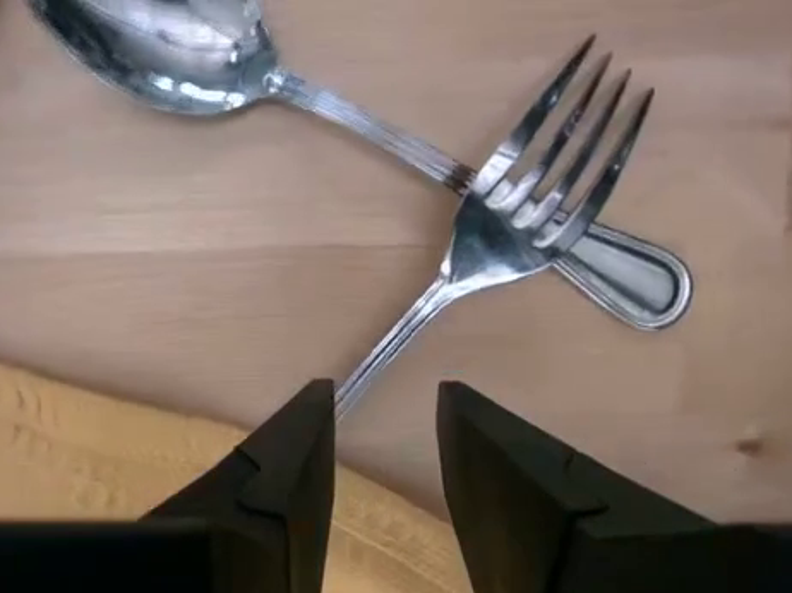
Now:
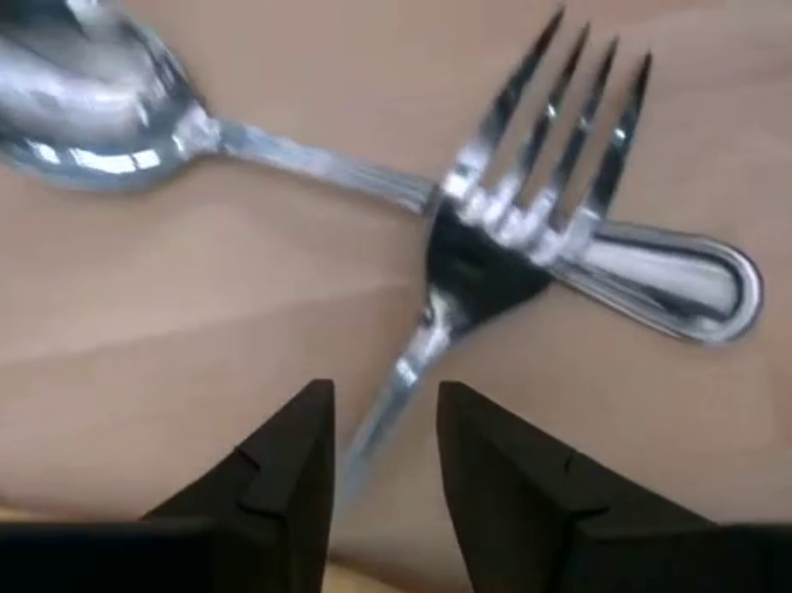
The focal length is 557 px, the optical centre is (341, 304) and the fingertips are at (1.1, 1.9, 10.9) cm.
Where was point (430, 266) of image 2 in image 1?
[453, 235]
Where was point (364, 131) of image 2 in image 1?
[410, 105]
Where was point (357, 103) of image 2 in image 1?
[409, 79]
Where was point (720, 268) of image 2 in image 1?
[666, 273]
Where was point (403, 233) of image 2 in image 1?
[427, 199]
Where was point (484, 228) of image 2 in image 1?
[503, 213]
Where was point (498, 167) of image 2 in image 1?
[522, 164]
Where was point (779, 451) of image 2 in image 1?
[674, 417]
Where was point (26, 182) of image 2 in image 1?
[100, 93]
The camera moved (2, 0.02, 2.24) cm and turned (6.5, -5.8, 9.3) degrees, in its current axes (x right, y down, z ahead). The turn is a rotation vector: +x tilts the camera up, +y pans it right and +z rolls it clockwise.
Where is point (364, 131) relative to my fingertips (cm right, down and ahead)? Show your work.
Match in image 1: (410, 105)
Lens distortion: small
With the camera's turn undone = (410, 105) rotated by (-6.5, 5.8, -9.3) degrees = (437, 158)
Disparity in x = 437 - 364 = 73 px
Pixels from centre = 437 - 341 = 96 px
Depth = (focal length * move right - pixels from centre * move ahead) / disparity = (557 * 2 - 96 * 2.24) / 73 = (1114 - 215.04) / 73 = 898.96 / 73 = 12.3 cm
Right of the camera = (x - centre x) * depth / focal length = (364 - 341) * 12.3 / 557 = 0.5 cm
Down from the camera = (y - centre y) * depth / focal length = (131 - 304) * 12.3 / 557 = -3.8 cm
From the fingertips = (right, down, depth) - fingertips = (0.5, -3.8, 12.3) - (1.1, 1.9, 10.9) = (-0.6, -5.7, 1.4) cm
Would closing now pinch that exact spot? no
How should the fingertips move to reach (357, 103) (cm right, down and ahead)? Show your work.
Match in image 1: (409, 79)
Lens distortion: small
With the camera's turn undone = (409, 79) rotated by (-6.5, 5.8, -9.3) degrees = (431, 135)
Disparity in x = 431 - 357 = 74 px
Pixels from centre = 431 - 341 = 90 px
Depth = (focal length * move right - pixels from centre * move ahead) / disparity = (557 * 2 - 90 * 2.24) / 74 = (1114 - 201.6) / 74 = 912.4 / 74 = 12.3 cm
Right of the camera = (x - centre x) * depth / focal length = (357 - 341) * 12.3 / 557 = 0.4 cm
Down from the camera = (y - centre y) * depth / focal length = (103 - 304) * 12.3 / 557 = -4.4 cm
From the fingertips = (right, down, depth) - fingertips = (0.4, -4.4, 12.3) - (1.1, 1.9, 10.9) = (-0.7, -6.3, 1.4) cm
Would closing now pinch that exact spot? no
